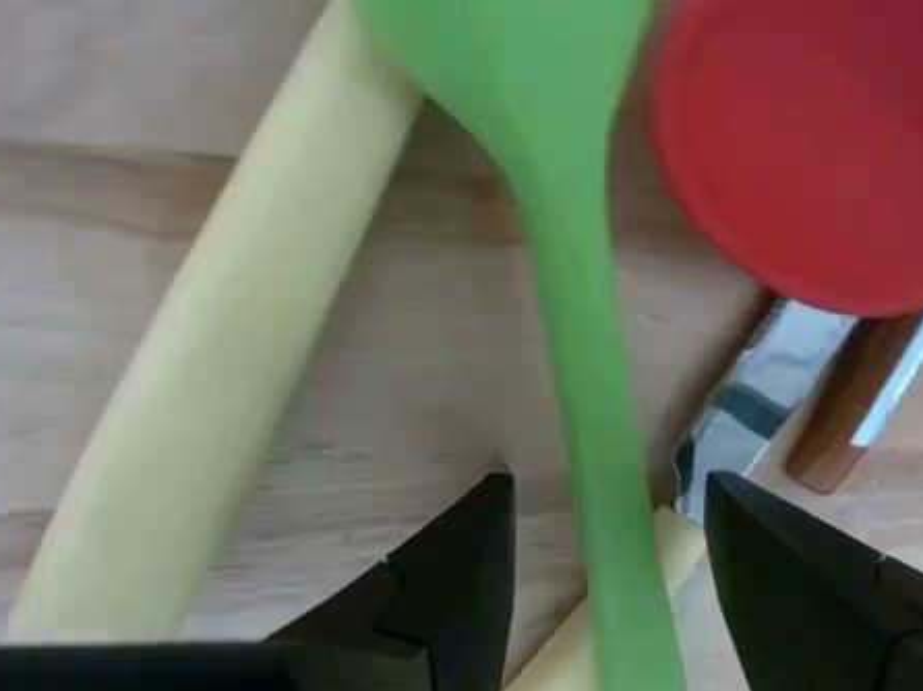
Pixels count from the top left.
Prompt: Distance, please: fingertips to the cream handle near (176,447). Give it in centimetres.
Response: About 6cm.

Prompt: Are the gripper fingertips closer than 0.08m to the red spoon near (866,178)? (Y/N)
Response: Y.

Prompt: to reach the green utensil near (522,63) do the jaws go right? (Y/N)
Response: N.

